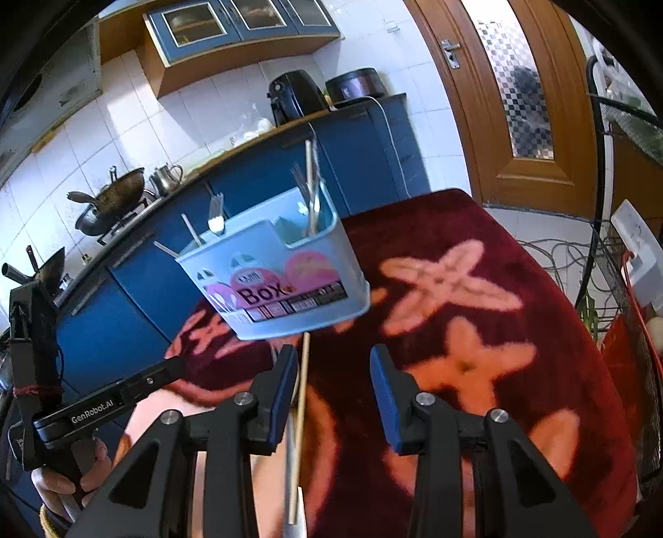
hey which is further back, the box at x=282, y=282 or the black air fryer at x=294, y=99 The black air fryer, I'd say.
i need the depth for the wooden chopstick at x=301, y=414 Looks like 19.7 centimetres.
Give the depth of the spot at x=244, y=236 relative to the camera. The depth is 22.5 centimetres.
